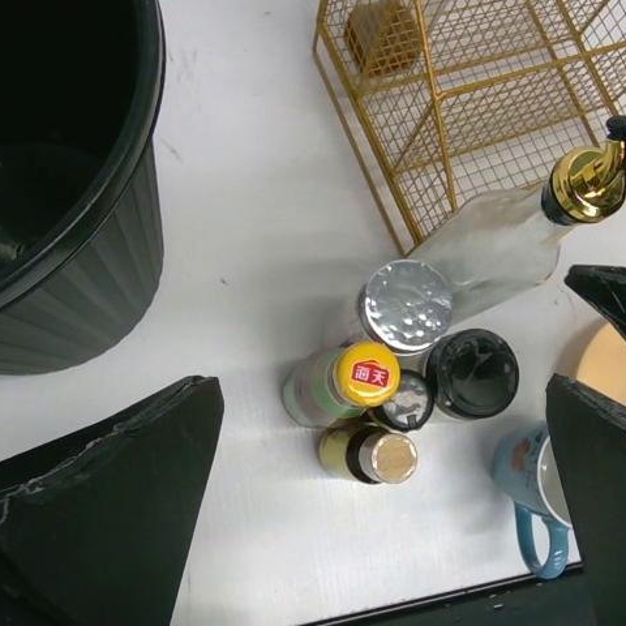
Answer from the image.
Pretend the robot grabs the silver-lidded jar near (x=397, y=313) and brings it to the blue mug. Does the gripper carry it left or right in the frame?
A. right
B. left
A.
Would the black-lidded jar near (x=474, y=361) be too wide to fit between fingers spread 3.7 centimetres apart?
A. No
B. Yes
B.
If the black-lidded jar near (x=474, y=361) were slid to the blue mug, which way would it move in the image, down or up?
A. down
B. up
A.
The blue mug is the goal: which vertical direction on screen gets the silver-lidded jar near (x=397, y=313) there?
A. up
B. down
B.
